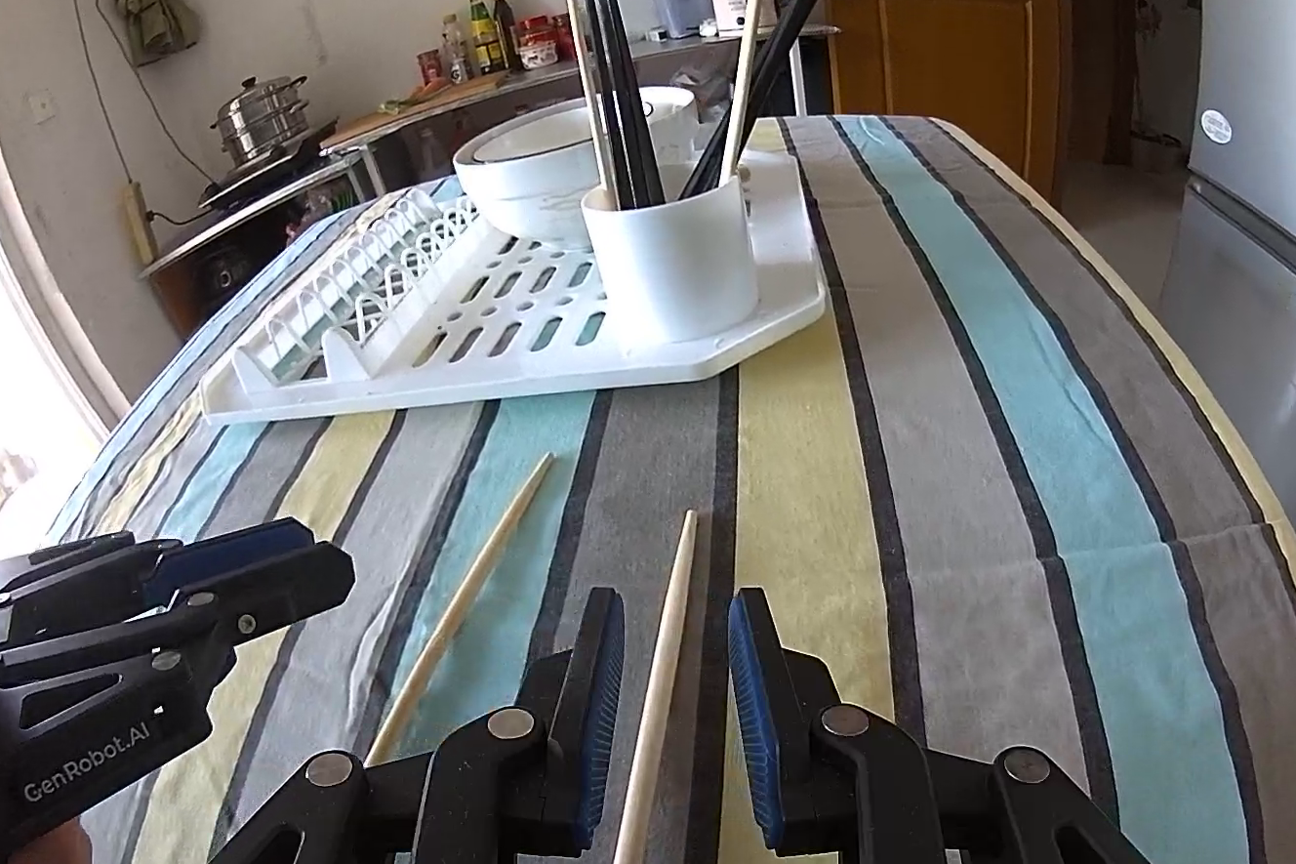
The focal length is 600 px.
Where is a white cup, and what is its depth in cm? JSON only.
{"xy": [677, 267], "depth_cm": 22.6}
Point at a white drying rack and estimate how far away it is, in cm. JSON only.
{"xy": [428, 306], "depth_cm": 33.3}
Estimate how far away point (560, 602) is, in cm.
18.0
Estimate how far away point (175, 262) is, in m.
1.102
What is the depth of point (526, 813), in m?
0.064
